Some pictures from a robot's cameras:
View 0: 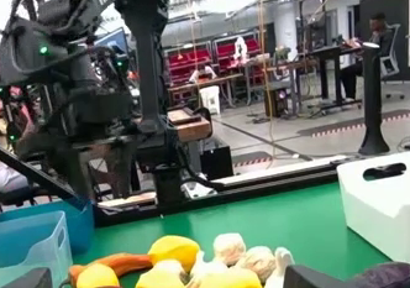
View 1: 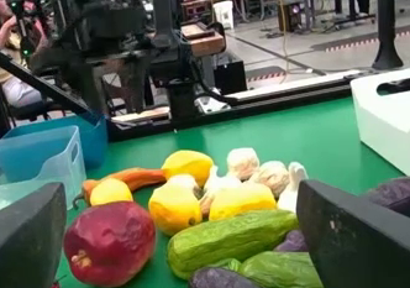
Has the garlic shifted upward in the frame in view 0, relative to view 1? no
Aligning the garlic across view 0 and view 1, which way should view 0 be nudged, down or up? up
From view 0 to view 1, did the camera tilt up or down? down
